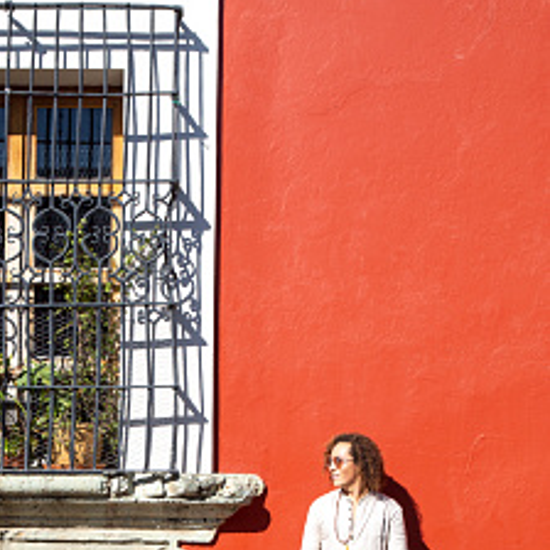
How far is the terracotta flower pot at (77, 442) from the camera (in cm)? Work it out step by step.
Edge pixels: (52, 445), (103, 445)
Actual span ≈ 22.3 cm
Apparent span = 103 − 52 = 51 px
Focal length ≈ 1420 px
Depth = focal length × actual span / apparent span = 1420 × 22.3 / 51 = 620.9 cm
